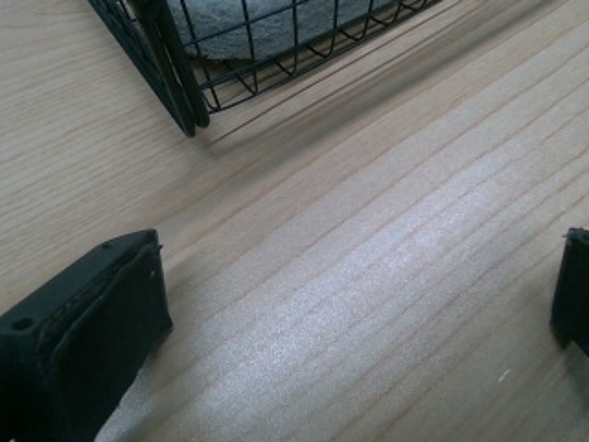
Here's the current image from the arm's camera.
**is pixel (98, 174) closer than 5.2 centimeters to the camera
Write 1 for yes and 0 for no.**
0

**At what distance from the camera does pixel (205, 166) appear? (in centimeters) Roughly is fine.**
Roughly 12 centimeters.

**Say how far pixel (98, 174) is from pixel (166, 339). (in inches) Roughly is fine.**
They're about 2 inches apart.

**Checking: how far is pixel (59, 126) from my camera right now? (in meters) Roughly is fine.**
About 0.13 meters from the camera.

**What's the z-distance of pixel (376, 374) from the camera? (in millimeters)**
That's 92 millimeters.

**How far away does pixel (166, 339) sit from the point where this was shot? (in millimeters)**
Pixel (166, 339) sits about 99 millimeters away.

